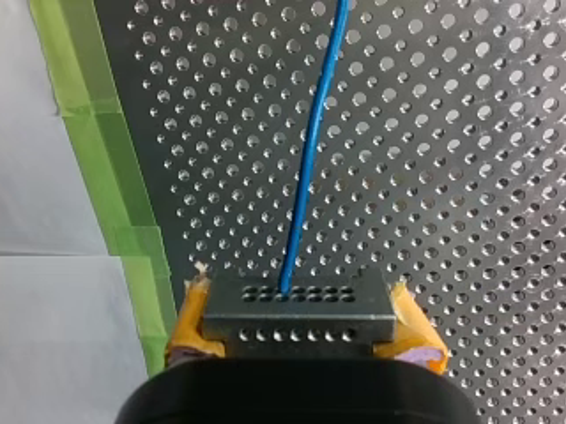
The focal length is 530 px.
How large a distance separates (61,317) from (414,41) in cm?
38.8

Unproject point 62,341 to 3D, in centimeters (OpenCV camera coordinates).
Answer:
(-21.0, 12.4, 51.0)

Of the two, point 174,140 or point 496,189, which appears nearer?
point 496,189

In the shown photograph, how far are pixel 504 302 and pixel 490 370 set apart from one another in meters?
0.063

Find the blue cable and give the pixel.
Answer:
(308, 159)

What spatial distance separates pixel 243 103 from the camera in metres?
0.380

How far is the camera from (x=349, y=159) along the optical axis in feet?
1.249

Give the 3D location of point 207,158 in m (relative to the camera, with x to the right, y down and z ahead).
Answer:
(-0.056, -0.040, 0.401)

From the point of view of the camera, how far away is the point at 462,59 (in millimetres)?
342

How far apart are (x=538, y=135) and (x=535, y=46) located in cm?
5.6

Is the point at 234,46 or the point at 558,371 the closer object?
the point at 234,46

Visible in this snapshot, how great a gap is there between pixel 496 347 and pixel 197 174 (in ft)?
0.885

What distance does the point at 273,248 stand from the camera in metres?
0.419

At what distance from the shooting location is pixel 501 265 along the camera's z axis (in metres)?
0.390

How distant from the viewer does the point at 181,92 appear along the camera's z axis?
0.386 meters

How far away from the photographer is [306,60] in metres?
0.363

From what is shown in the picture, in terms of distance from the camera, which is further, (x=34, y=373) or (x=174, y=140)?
(x=34, y=373)

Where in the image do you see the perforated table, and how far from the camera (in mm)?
(513, 177), 364 mm

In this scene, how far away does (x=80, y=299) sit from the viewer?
0.482 metres

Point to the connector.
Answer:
(299, 306)
